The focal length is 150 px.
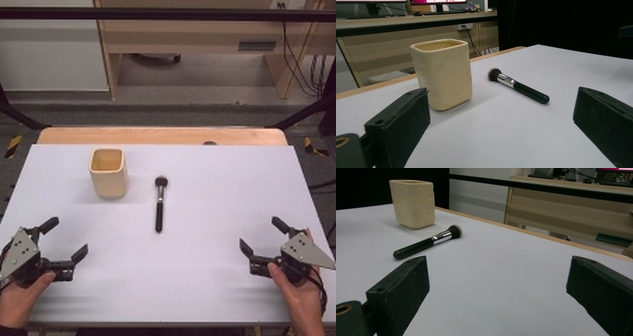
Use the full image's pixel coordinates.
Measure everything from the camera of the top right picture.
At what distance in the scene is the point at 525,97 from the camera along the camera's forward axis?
0.303 metres

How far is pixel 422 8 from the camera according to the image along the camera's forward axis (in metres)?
1.801

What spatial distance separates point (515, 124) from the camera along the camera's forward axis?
235mm

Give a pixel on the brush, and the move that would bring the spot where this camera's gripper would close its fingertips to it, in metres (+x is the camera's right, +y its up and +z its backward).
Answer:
[517, 85], offset (0.059, 0.004, -0.205)

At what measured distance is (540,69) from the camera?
0.434 m

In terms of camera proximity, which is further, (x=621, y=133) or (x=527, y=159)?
(x=527, y=159)

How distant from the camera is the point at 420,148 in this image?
0.662ft

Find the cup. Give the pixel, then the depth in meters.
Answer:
(442, 73), 0.241 meters

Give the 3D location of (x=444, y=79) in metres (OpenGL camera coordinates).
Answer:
(-0.065, 0.007, -0.247)

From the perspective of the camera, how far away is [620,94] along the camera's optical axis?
29.7 centimetres

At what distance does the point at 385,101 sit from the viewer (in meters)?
0.312

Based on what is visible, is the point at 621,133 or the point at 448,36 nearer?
the point at 621,133

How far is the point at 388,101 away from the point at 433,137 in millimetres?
163

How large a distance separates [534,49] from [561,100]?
15.50 inches

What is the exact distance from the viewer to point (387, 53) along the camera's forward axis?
1.245 m

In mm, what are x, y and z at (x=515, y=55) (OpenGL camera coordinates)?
(113, 110, -572)

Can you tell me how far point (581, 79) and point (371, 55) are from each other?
1409mm

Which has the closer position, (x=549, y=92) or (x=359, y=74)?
(x=549, y=92)

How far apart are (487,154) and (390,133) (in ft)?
0.500
